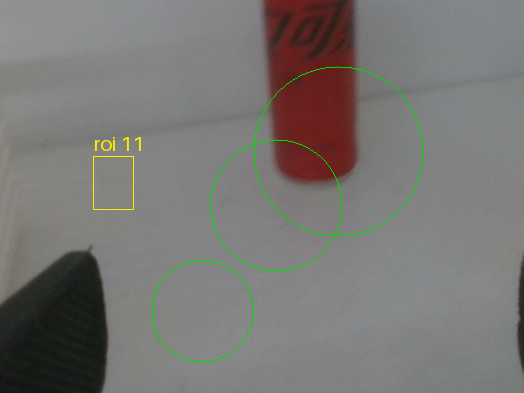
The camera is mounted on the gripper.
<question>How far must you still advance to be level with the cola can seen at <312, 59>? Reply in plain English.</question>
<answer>About 0.277 m along the axis.</answer>
